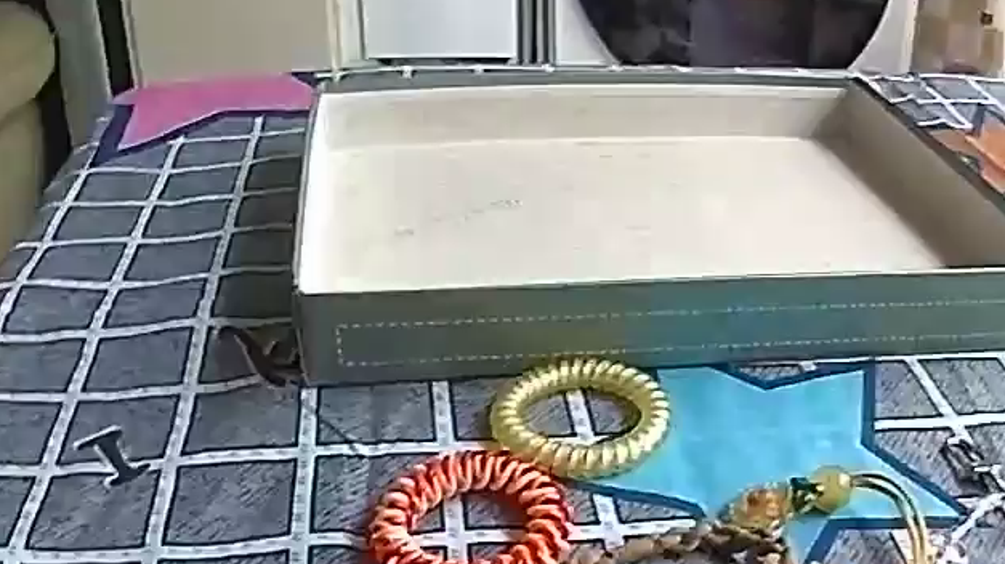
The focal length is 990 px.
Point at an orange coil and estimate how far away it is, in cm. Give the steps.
Position in the image: (481, 470)
Edges: (366, 527), (571, 527)
Apparent span = 571 − 366 = 205 px
Physical span ≈ 5.5 cm
Depth = focal length × physical span / apparent span = 990 × 5.5 / 205 = 26.6 cm
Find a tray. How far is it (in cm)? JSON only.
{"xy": [507, 218], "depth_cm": 41.5}
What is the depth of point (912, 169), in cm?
41.7
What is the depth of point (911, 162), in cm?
42.0
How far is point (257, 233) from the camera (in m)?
0.427
